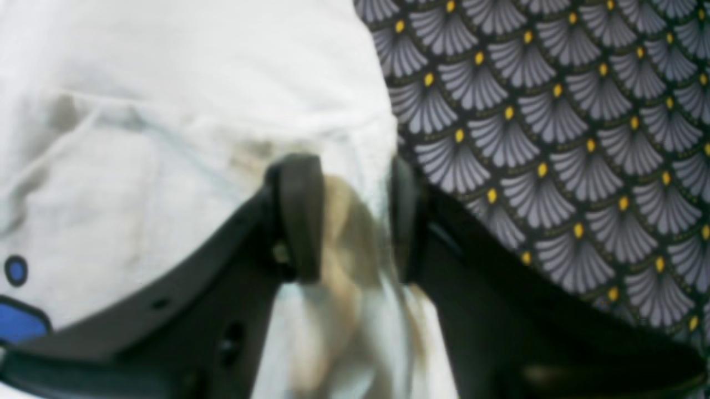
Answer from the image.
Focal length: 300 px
From the camera, how far is the spot at <408, 25>? Reply in plain English.
Answer: The depth of the spot at <408, 25> is 13.5 cm.
is the spot at <541, 82> further away than 30 cm from cam
True or false?
Answer: false
Nearer to camera: the spot at <672, 288>, or the spot at <24, 309>? Reply in plain English.
Answer: Checking the spot at <672, 288> against the spot at <24, 309>, the one with less depth is the spot at <24, 309>.
Taking depth into account, what's the distance between the spot at <307, 26> and the spot at <408, 25>? Reply in plain English.
Answer: Straight-line distance, the spot at <307, 26> to the spot at <408, 25>: 4.8 cm.
What depth would a depth sensor at the camera report for the spot at <587, 140>? Reply in plain English.
Answer: The spot at <587, 140> appears at a camera distance of 13.3 cm.
distance from camera to the spot at <592, 128>? Reply in plain English.
Answer: As far as I can tell, the spot at <592, 128> is 13.4 cm from the camera.
